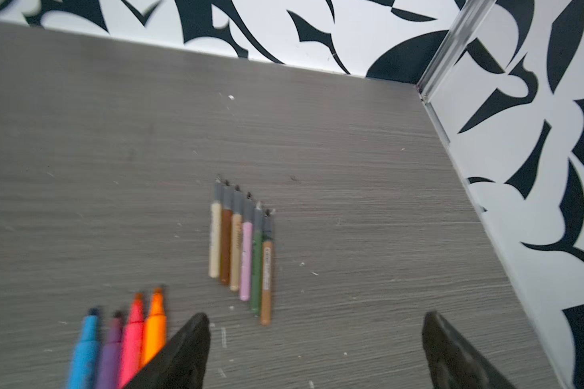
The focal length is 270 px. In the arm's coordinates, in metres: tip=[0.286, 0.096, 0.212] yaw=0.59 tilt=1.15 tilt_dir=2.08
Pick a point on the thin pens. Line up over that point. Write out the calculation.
Thin pens: pixel (245, 247)
Where the gripper would land: (284, 374)
Offset right in the image ≈ -0.055 m
Offset up in the image ≈ 0.109 m
Image right, in the arm's axes = (cos(yaw), sin(yaw)) = (cos(0.59), sin(0.59)) = (0.831, 0.556)
Image up, in the arm's axes = (-sin(yaw), cos(yaw)) = (-0.556, 0.831)
Move = offset right · image right + offset up · image up = -0.055 · (0.831, 0.556) + 0.109 · (-0.556, 0.831) = (-0.106, 0.060) m
New position = tip + move = (0.286, 0.096) + (-0.106, 0.060) = (0.180, 0.156) m
Length of the move = √((-0.106)² + 0.060²) = 0.122 m
Already lined up (within 0.02 m)? 0.122 ≥ 0.02, so no
